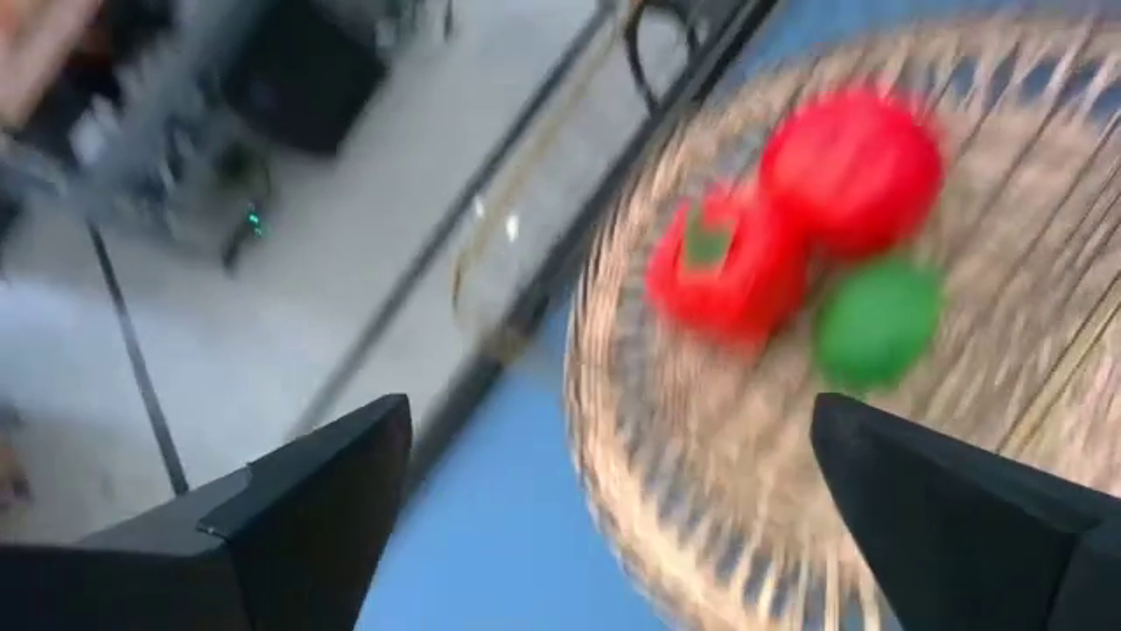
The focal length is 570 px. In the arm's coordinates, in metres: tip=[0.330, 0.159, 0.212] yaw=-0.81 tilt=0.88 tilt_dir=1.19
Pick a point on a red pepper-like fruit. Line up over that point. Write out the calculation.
Red pepper-like fruit: pixel (850, 165)
Going straight down, the gripper lands at: (782, 515)
Offset right in the image ≈ 0.061 m
Offset up in the image ≈ 0.137 m
Image right, in the arm's axes = (cos(yaw), sin(yaw)) = (cos(-0.81), sin(-0.81)) = (0.689, -0.724)
Image up, in the arm's axes = (-sin(yaw), cos(yaw)) = (0.724, 0.689)
Move = offset right × image right + offset up × image up = 0.061 × (0.689, -0.724) + 0.137 × (0.724, 0.689) = (0.141, 0.050) m
New position = tip + move = (0.330, 0.159) + (0.141, 0.050) = (0.471, 0.209) m
Distance to move = √(0.141² + 0.050²) = 0.150 m
Lined up already (within 0.02 m)? 0.150 ≥ 0.02, so no
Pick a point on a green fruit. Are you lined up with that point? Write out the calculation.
Green fruit: pixel (878, 321)
Going straight down, the gripper lands at: (782, 515)
Offset right in the image ≈ 0.058 m
Offset up in the image ≈ 0.072 m
Image right, in the arm's axes = (cos(yaw), sin(yaw)) = (cos(-0.81), sin(-0.81)) = (0.689, -0.724)
Image up, in the arm's axes = (-sin(yaw), cos(yaw)) = (0.724, 0.689)
Move = offset right × image right + offset up × image up = 0.058 × (0.689, -0.724) + 0.072 × (0.724, 0.689) = (0.092, 0.008) m
New position = tip + move = (0.330, 0.159) + (0.092, 0.008) = (0.422, 0.167) m
Distance to move = √(0.092² + 0.008²) = 0.092 m
Lined up (within 0.02 m)? 0.092 ≥ 0.02, so no
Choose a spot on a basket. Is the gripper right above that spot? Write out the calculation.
Basket: pixel (713, 510)
Going straight down, the gripper lands at: (782, 515)
Offset right in the image ≈ -0.034 m
Offset up in the image ≈ 0.005 m
Image right, in the arm's axes = (cos(yaw), sin(yaw)) = (cos(-0.81), sin(-0.81)) = (0.689, -0.724)
Image up, in the arm's axes = (-sin(yaw), cos(yaw)) = (0.724, 0.689)
Move = offset right × image right + offset up × image up = -0.034 × (0.689, -0.724) + 0.005 × (0.724, 0.689) = (-0.020, 0.028) m
New position = tip + move = (0.330, 0.159) + (-0.020, 0.028) = (0.310, 0.187) m
Distance to move = √((-0.020)² + 0.028²) = 0.034 m
Lined up (within 0.02 m)? 0.034 ≥ 0.02, so no
